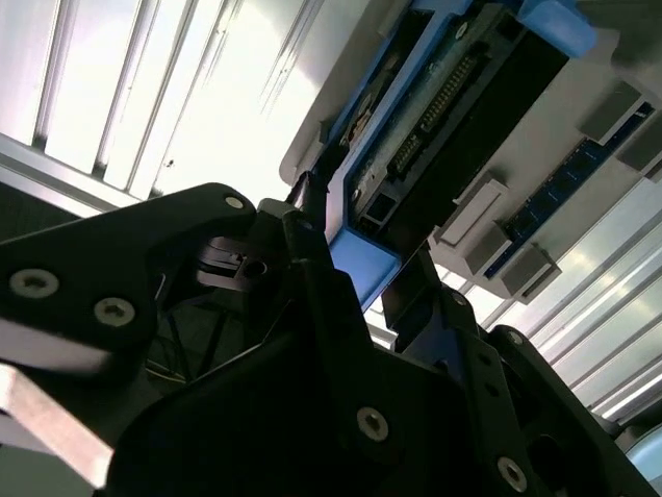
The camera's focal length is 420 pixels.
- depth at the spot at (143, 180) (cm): 28.5
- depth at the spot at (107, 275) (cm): 6.9
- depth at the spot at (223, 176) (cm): 28.3
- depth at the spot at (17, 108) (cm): 26.0
